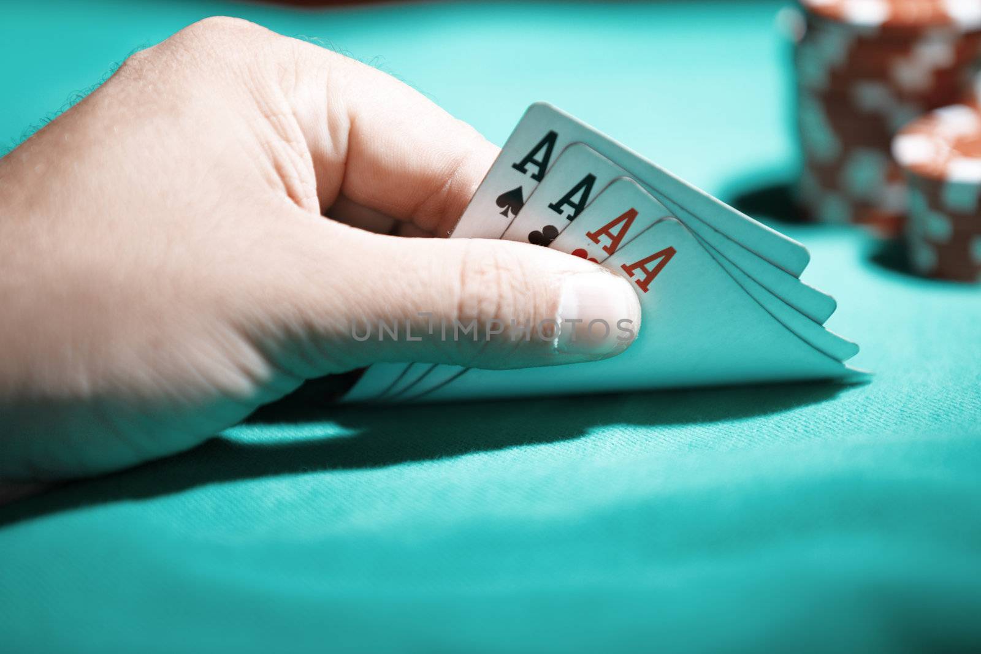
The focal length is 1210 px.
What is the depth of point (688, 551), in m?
0.187
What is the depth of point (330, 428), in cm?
22.2
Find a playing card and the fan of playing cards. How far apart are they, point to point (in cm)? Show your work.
Playing card: at (667, 335), depth ≈ 22.3 cm
Fan of playing cards: at (667, 264), depth ≈ 21.8 cm
Offset in the image plane ≈ 1.3 cm
Depth offset = 22.3 − 21.8 = 0.5 cm
Straight-line distance = √(offset in the image plane² + depth offset²) = √(1.3² + 0.5²) = 1.4 cm
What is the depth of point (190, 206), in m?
0.201
